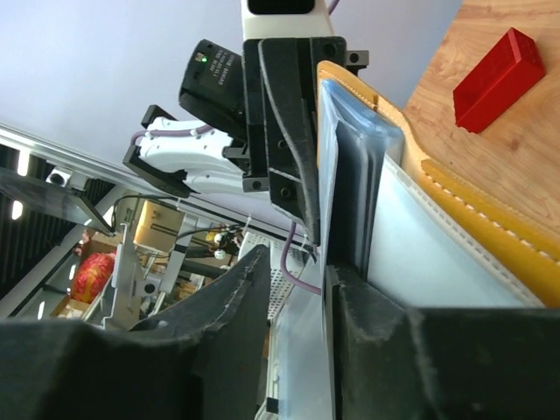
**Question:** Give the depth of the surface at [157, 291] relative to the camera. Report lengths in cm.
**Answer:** 91.0 cm

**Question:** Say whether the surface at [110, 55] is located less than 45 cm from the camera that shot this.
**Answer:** no

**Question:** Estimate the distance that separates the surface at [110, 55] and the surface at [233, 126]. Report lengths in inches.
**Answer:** 21.2 in

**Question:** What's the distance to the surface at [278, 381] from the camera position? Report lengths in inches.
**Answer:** 31.9 in

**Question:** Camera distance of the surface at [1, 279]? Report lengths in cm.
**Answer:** 408.1 cm

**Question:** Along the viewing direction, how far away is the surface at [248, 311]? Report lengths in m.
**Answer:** 0.104 m

